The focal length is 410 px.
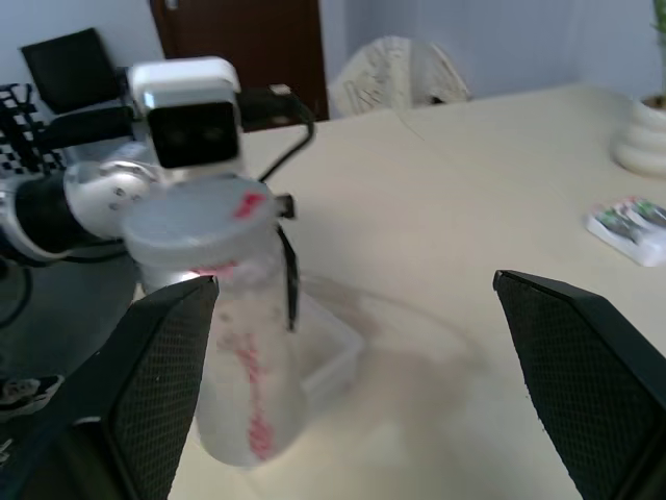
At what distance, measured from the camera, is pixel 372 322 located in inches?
13.13

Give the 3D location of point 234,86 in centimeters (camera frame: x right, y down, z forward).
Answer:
(-4.5, -8.0, 20.3)

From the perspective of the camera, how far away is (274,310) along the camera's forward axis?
167 mm

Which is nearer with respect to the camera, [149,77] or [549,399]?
[549,399]

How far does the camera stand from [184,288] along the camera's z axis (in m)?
0.091

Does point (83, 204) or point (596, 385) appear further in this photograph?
point (83, 204)

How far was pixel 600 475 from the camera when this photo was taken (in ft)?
0.217

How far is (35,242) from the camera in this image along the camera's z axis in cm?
29.6

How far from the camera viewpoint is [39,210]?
289 mm

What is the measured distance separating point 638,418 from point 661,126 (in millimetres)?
544

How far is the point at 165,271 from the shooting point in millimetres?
141

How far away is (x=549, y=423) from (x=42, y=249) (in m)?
0.340

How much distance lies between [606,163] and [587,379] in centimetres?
56.7

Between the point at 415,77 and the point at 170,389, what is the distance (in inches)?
53.07

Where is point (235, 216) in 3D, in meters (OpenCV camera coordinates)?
(-0.032, -0.011, 0.146)

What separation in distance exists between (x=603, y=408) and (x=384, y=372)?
0.777 ft

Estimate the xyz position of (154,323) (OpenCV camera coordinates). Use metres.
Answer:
(-0.030, 0.013, 0.072)

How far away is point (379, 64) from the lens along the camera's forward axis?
1.426 metres

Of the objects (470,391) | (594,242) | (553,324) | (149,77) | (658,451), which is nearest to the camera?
(658,451)

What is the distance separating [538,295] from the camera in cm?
8.6

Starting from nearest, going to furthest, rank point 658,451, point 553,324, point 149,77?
point 658,451
point 553,324
point 149,77

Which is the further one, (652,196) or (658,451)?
(652,196)

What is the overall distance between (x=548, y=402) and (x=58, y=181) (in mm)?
326
